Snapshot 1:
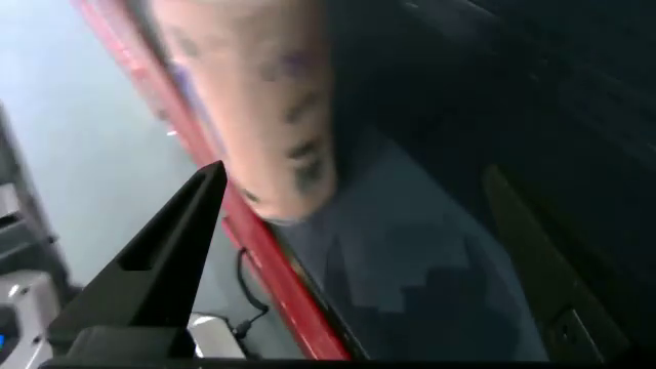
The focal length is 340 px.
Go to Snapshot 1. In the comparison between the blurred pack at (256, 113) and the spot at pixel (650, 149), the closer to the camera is the blurred pack at (256, 113).
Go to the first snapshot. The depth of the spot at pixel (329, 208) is 0.282 m.
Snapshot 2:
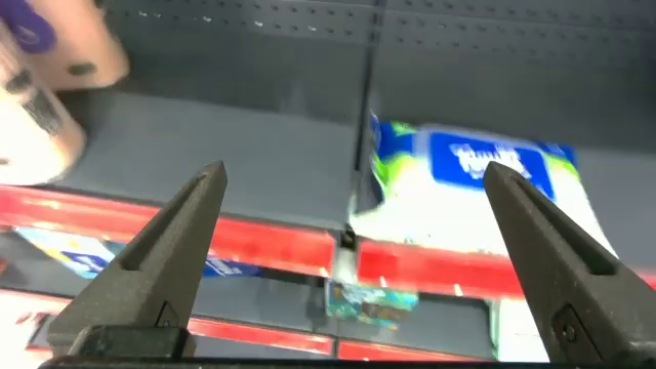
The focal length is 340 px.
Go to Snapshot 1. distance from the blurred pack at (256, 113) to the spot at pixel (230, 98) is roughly 0.015 m
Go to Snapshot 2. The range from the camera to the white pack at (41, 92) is 0.280 m.
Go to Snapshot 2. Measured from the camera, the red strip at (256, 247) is 0.298 m away.
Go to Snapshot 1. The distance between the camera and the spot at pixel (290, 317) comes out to 0.264 m.
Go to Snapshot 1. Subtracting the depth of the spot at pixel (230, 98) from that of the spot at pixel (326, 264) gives 0.099 m.
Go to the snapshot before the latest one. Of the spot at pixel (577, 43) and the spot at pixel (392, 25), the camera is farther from the spot at pixel (392, 25).
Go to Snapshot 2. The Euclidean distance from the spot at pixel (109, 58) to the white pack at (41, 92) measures 0.115 m.
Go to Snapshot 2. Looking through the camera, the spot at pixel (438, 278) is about 0.281 m away.
